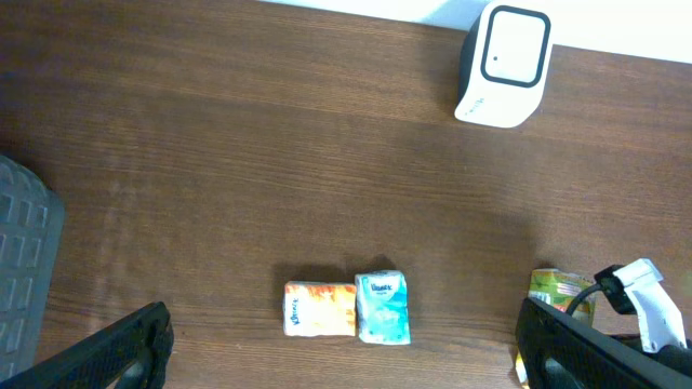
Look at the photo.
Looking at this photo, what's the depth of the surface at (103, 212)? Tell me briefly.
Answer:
Roughly 0.391 m.
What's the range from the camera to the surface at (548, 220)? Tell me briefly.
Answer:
0.442 m, roughly.
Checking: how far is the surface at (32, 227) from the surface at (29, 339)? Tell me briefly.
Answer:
Around 0.115 m.
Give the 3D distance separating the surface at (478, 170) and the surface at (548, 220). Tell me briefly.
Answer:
Just about 0.109 m.
